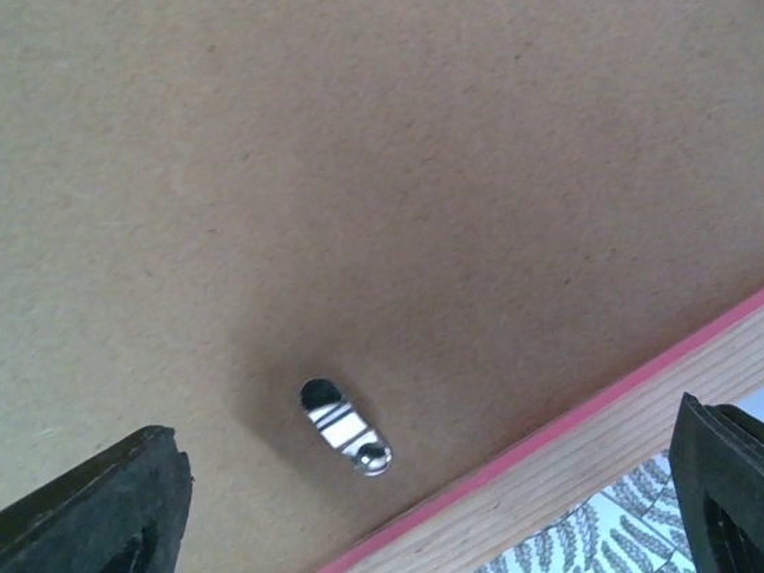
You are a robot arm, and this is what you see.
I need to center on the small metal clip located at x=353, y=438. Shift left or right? Left
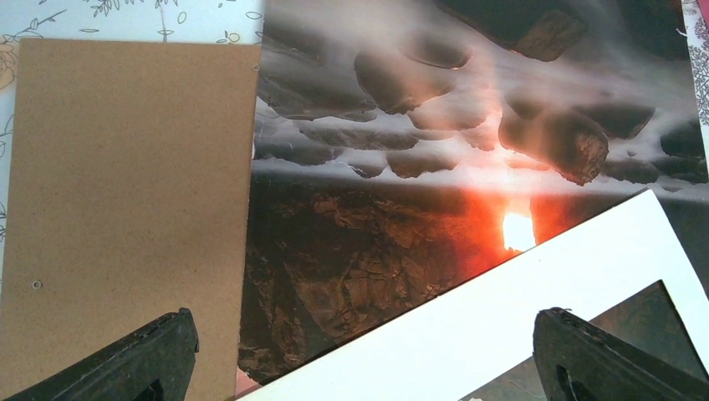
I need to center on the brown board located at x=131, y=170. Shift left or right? Left
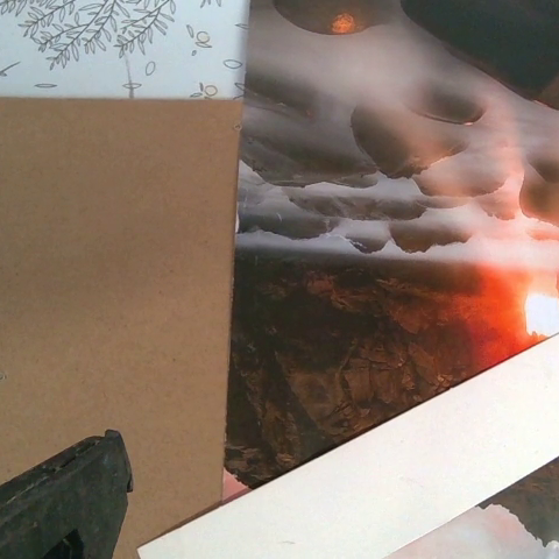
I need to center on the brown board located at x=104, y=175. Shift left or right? Left
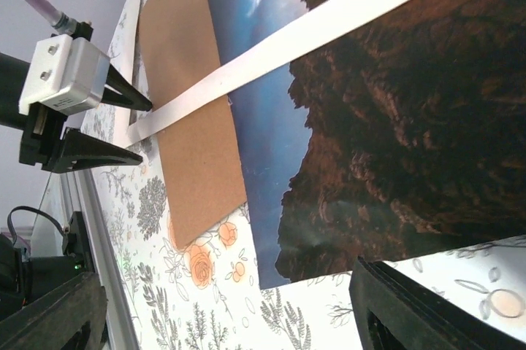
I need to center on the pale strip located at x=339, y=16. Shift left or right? Right
